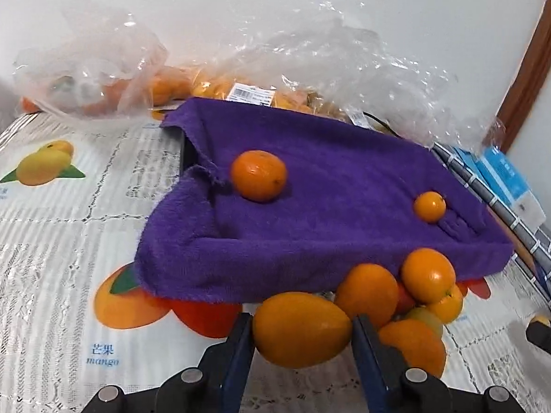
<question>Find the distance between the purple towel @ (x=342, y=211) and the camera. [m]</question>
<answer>0.241 metres</answer>
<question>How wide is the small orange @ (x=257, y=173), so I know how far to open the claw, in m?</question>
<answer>0.041 metres</answer>
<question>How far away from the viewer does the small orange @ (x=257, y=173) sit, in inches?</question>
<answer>7.6 inches</answer>
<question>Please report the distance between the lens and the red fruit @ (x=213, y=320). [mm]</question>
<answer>139 millimetres</answer>
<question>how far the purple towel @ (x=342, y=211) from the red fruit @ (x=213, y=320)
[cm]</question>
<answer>14.7 centimetres</answer>
